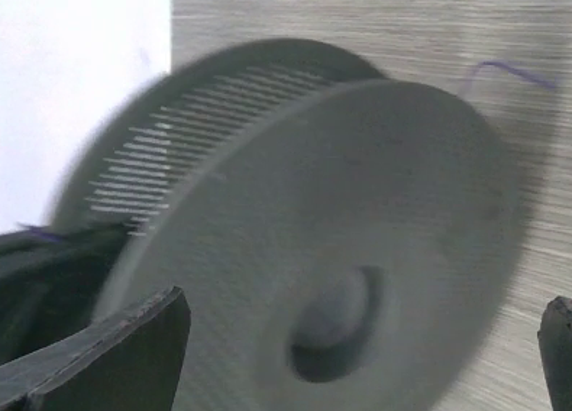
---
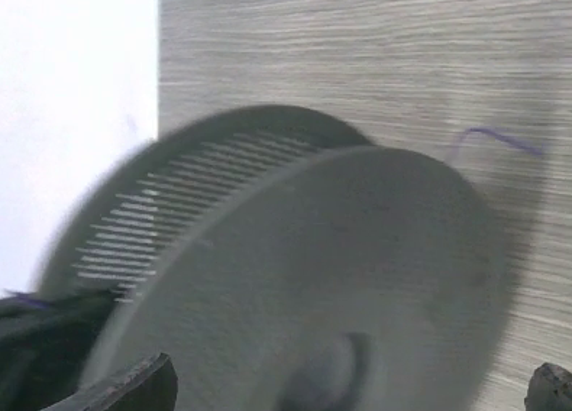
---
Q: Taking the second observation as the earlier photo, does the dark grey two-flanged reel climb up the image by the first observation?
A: Yes
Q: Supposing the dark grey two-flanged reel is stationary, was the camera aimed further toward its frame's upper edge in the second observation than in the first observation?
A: Yes
